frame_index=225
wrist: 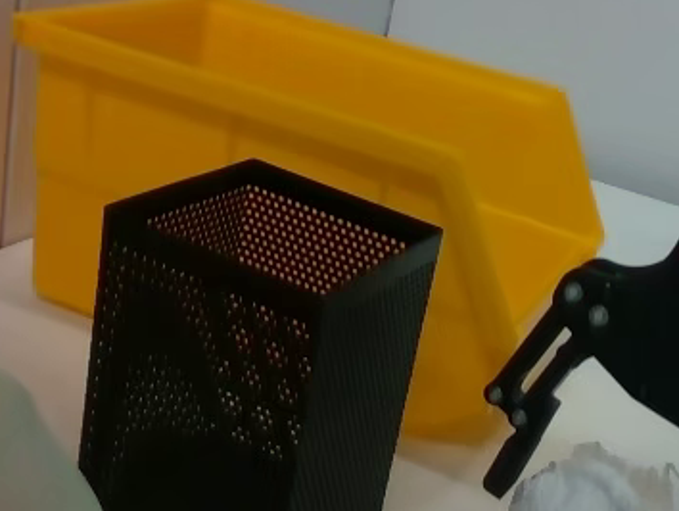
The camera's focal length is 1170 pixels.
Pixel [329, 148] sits forty-one centimetres from the camera.
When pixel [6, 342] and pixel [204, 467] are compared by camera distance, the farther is pixel [6, 342].
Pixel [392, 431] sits thirty-seven centimetres from the camera.
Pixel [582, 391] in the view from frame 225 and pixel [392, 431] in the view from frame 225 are seventeen centimetres apart.
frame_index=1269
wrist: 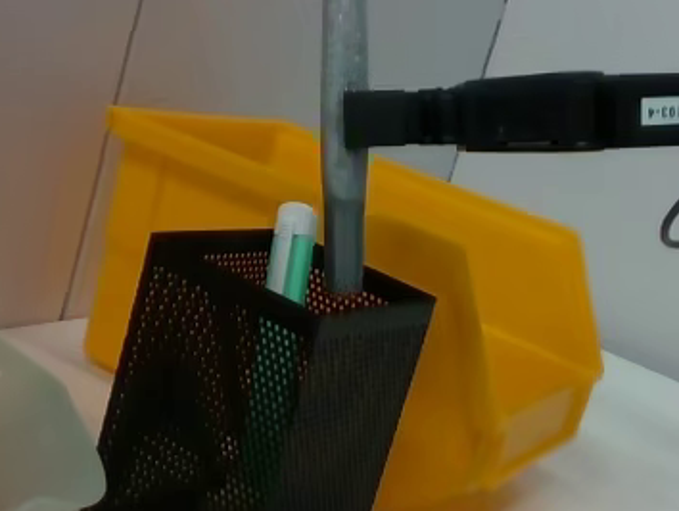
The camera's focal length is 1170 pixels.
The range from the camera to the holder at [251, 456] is thirty-six centimetres.
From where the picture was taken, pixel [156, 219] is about fifty-three centimetres away.
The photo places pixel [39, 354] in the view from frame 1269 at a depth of fifty-six centimetres.
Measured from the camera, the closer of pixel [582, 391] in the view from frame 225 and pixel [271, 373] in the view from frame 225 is pixel [271, 373] in the view from frame 225.
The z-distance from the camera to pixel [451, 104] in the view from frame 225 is fifty-two centimetres.
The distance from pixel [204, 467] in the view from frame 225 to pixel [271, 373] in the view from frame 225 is four centimetres.
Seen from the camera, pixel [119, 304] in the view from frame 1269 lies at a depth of fifty-four centimetres.
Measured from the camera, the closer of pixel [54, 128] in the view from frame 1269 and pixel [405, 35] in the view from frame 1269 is pixel [54, 128] in the view from frame 1269.
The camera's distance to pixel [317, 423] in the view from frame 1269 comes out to thirty-seven centimetres.
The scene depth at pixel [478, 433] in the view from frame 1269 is forty-five centimetres.
